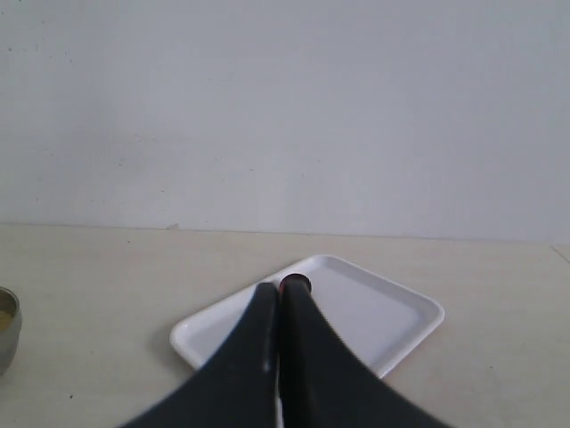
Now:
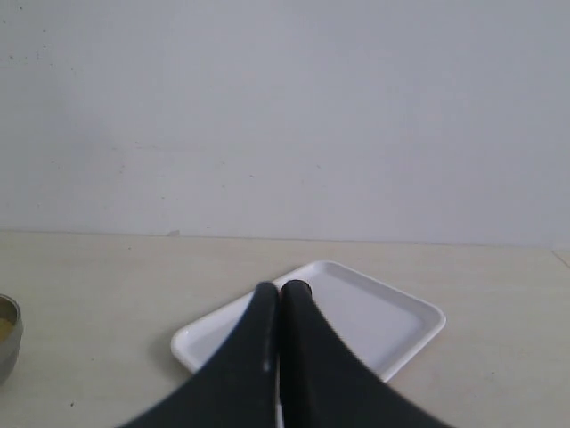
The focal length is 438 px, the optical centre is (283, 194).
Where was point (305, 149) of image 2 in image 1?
[304, 143]
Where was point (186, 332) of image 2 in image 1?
[185, 325]
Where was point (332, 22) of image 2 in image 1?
[333, 15]
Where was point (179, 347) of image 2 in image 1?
[179, 340]
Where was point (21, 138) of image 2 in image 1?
[20, 131]
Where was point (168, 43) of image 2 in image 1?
[168, 35]
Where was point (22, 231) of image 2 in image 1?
[21, 224]
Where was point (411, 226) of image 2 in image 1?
[411, 220]
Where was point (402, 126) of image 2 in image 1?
[402, 120]
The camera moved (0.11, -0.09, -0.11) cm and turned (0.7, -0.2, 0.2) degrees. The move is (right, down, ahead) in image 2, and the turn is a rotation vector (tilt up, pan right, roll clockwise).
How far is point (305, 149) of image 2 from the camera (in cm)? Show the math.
Same point in image 1: (304, 143)
Lens distortion: small
Corrected for the turn = (304, 143) rotated by (-0.7, 0.2, -0.2) degrees = (305, 148)
Shift in y = 148 - 149 = -1 px, too small to triangulate
Estimated depth: about 64.4 cm
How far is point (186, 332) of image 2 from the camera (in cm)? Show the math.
Same point in image 1: (185, 325)
Lens distortion: small
Corrected for the turn = (185, 325) rotated by (-0.7, 0.2, -0.2) degrees = (187, 331)
Shift in x = 187 - 186 = 1 px, too small to triangulate
Estimated depth: about 46.8 cm
